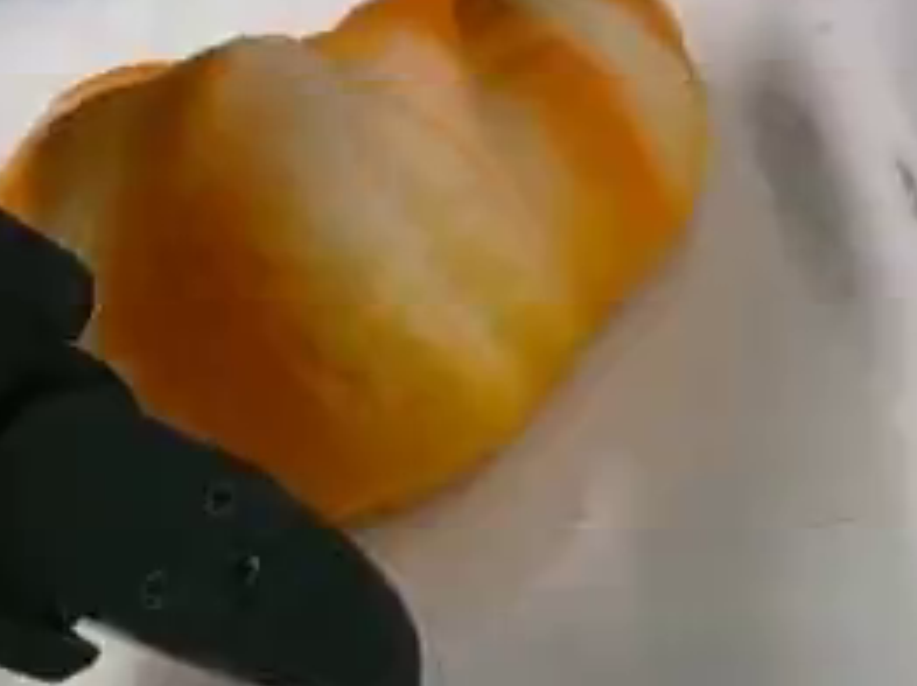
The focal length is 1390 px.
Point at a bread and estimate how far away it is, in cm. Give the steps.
Pixel: (376, 246)
Opposite edges: (288, 37), (540, 411)
Apparent span = √((540 − 288)² + (411 − 37)²) = 451 px
Physical span ≈ 5.2 cm
Distance = focal length × physical span / apparent span = 1390 × 5.2 / 451 = 16.0 cm
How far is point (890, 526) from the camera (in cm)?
14.3
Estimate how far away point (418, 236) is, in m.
0.15
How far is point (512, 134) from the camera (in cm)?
16.0
